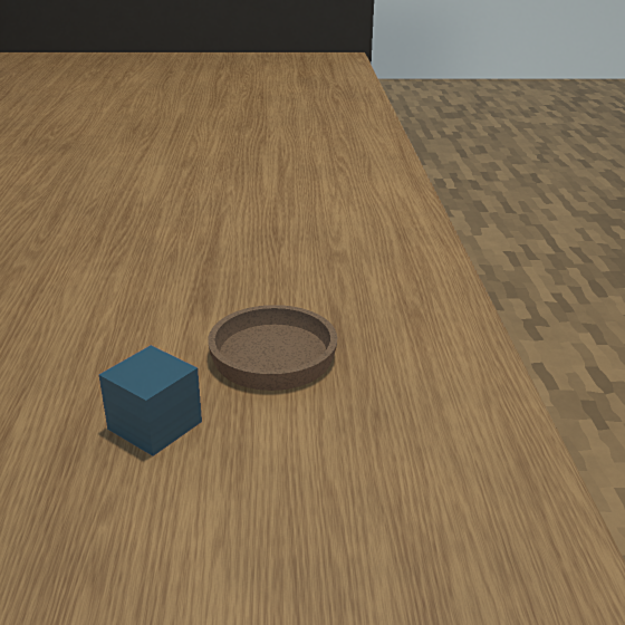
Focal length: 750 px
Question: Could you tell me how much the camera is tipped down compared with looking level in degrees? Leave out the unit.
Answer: 30

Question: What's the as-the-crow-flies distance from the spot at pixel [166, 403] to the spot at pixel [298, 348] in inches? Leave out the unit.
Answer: 4

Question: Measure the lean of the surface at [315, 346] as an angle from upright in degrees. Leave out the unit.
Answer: 90

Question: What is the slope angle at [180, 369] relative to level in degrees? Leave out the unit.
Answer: 1

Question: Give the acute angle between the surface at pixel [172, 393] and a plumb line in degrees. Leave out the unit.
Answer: 0

